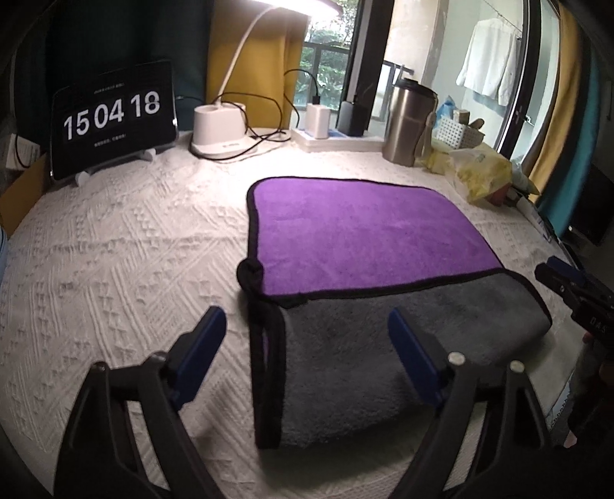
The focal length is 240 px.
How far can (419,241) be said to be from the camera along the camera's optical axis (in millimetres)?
229

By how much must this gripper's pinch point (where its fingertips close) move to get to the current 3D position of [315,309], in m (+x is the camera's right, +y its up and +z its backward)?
(0.007, -0.005, -0.017)

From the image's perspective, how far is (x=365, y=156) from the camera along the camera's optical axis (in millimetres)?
414

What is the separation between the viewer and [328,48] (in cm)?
144.8

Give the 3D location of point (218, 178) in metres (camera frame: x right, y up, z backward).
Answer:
(-0.110, 0.089, -0.277)

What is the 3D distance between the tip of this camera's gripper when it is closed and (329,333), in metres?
0.024

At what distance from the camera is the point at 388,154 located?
41.3cm

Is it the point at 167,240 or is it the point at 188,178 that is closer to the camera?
the point at 167,240

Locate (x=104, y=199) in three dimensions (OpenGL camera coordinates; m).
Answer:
(-0.258, 0.063, -0.216)

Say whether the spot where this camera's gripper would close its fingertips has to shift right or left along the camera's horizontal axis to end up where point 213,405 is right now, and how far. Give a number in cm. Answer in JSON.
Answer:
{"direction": "left", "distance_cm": 5.1}

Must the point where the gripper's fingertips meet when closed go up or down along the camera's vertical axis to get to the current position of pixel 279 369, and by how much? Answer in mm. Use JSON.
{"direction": "down", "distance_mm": 26}

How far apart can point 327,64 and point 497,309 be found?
220.9cm

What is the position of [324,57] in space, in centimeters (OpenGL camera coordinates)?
(16.8, 164.0, -152.2)

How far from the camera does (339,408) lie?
3.74 inches

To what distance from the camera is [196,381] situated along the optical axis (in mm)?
72

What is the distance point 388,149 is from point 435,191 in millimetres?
133

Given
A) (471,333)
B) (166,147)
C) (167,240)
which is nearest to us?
(471,333)

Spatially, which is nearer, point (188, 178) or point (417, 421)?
point (417, 421)

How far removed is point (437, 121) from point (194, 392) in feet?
2.222

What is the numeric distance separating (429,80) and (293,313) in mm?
2517

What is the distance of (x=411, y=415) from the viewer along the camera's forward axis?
9.7 cm

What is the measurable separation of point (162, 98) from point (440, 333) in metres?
0.493

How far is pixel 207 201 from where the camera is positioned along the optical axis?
0.776 feet

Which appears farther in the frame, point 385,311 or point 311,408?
point 385,311

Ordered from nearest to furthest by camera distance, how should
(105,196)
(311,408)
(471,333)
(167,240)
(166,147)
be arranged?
(311,408) → (471,333) → (167,240) → (105,196) → (166,147)

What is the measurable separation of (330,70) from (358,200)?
2095 mm

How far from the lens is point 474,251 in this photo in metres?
0.232
